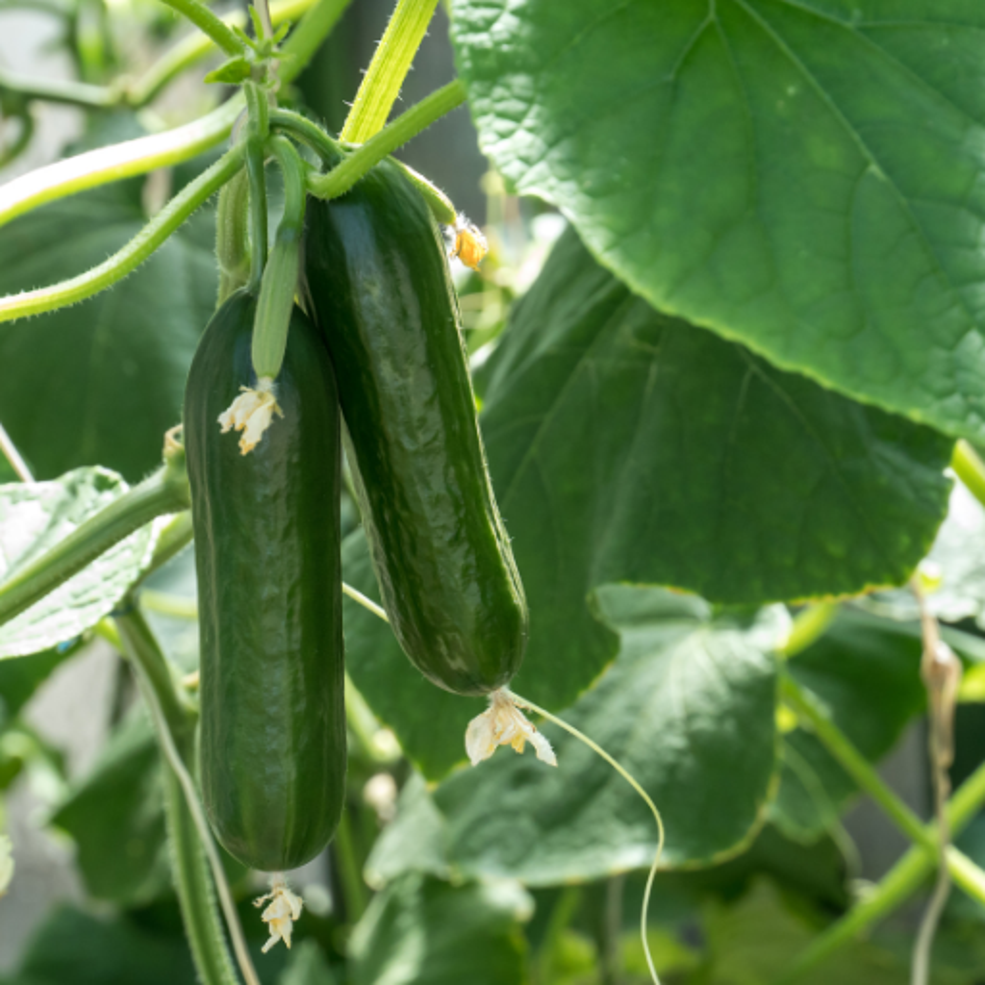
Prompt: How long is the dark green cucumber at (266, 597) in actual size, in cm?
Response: ~13.2 cm.

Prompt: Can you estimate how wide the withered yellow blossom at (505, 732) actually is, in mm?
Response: ~20 mm.

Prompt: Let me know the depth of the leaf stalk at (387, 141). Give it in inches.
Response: ~16.7 in.

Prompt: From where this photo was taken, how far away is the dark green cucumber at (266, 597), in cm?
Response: ~40.6 cm.

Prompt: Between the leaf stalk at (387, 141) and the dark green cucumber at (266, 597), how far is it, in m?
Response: ~0.112 m.

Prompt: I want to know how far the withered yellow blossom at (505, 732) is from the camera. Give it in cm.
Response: ~42.6 cm.

